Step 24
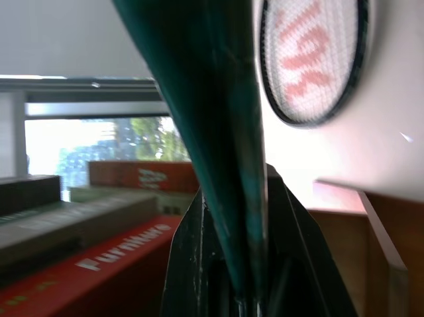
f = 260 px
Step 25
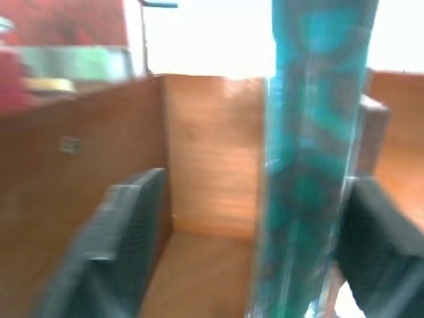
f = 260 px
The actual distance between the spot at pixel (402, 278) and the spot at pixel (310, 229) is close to 2.3 centimetres.
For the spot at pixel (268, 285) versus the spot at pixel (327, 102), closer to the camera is the spot at pixel (327, 102).
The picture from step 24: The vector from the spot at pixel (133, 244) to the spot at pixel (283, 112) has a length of 39.8 centimetres.
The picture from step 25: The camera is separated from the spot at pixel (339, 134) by 6.4 centimetres.
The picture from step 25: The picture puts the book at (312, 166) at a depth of 6.6 centimetres.
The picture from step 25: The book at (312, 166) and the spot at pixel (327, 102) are 1.6 centimetres apart.
